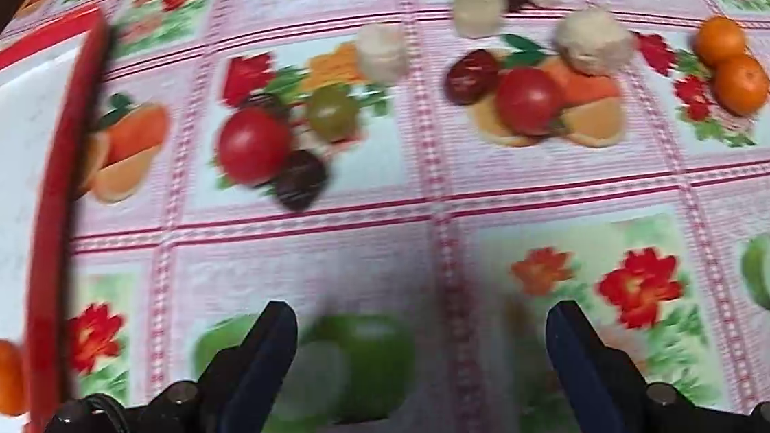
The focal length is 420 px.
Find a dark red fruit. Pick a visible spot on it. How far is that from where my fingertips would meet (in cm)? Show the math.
Where the fingertips would meet: at (419, 305), depth ~ 13.1 cm
Dark red fruit: at (473, 77), depth ~ 18.6 cm
Ahead = object depth - fingertip depth = 18.6 - 13.1 = 5.5 cm
Right of the fingertips ~ 2.5 cm
Down from the fingertips ~ -8.9 cm
Total distance = sqrt(ahead**2 + right**2 + down**2) = sqrt(5.5**2 + 2.5**2 + (-8.9)**2) = 10.8 cm
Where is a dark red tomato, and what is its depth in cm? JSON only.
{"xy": [255, 142], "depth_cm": 15.7}
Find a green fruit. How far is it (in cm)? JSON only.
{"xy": [377, 346], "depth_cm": 14.4}
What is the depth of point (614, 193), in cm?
17.4
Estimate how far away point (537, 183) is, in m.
0.176
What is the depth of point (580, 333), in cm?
9.4
